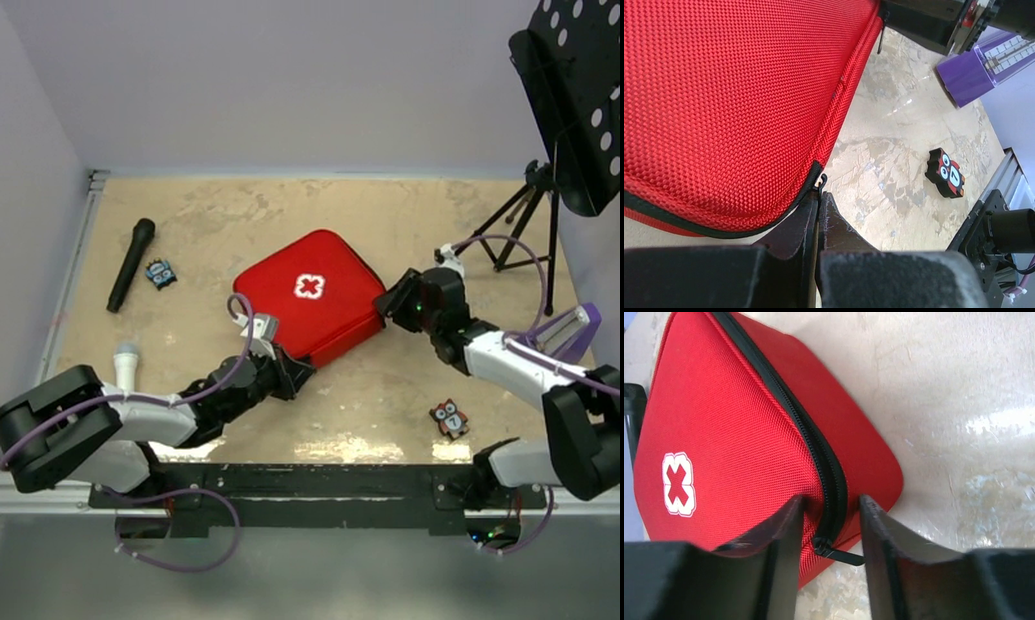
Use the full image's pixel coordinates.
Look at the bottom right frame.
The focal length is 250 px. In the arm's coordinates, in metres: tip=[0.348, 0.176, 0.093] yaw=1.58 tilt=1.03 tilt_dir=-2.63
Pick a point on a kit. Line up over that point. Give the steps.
Kit: at (720, 440)
Where the gripper would land: (832, 500)
Offset right in the picture ≈ -0.082 m
Offset up in the picture ≈ 0.038 m
Picture right, in the arm's axes = (cos(yaw), sin(yaw)) = (cos(1.58), sin(1.58)) = (-0.009, 1.000)
Picture up, in the arm's axes = (-sin(yaw), cos(yaw)) = (-1.000, -0.009)
Move = offset right × picture right + offset up × picture up = -0.082 × (-0.009, 1.000) + 0.038 × (-1.000, -0.009) = (-0.037, -0.082) m
New position = tip + move = (0.348, 0.176) + (-0.037, -0.082) = (0.311, 0.094) m
Distance to move = √((-0.037)² + (-0.082)²) = 0.090 m
Lined up before moving (within 0.02 m)? 0.090 ≥ 0.02, so no
